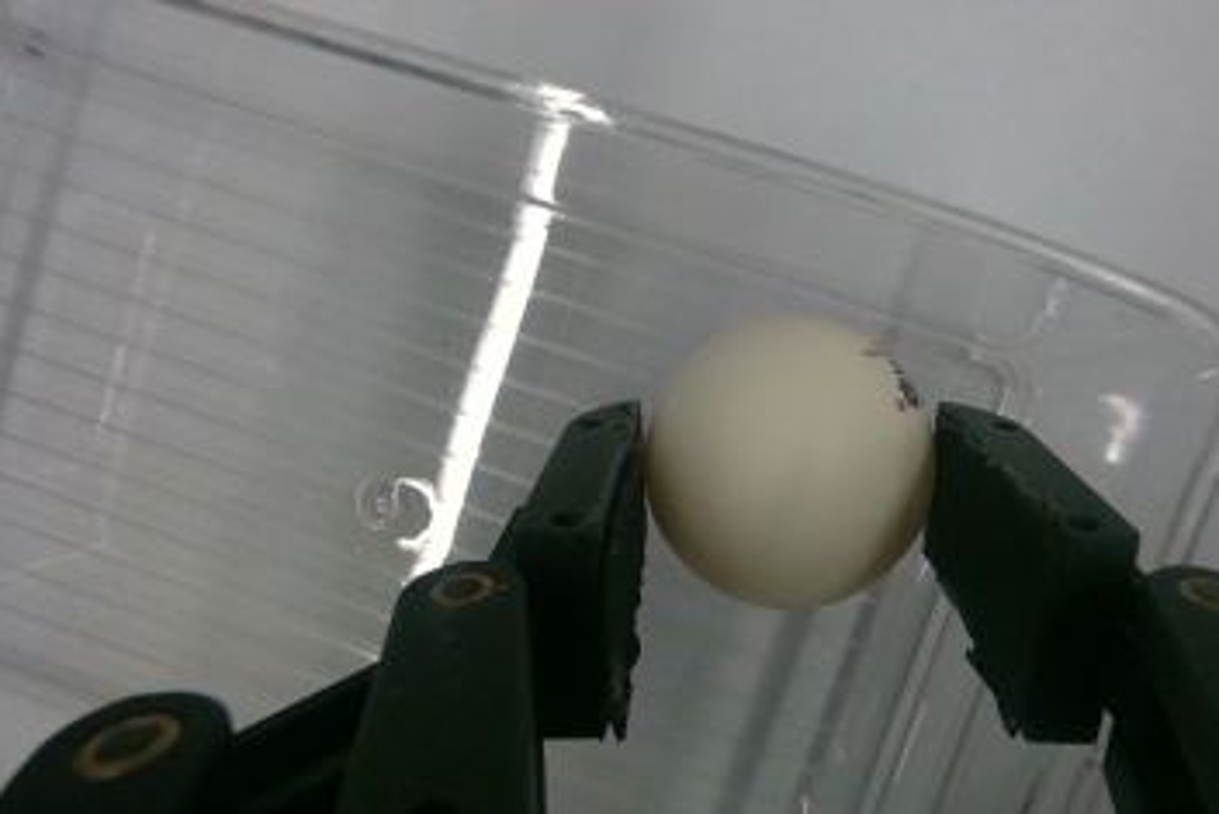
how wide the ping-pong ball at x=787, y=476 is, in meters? 0.033 m
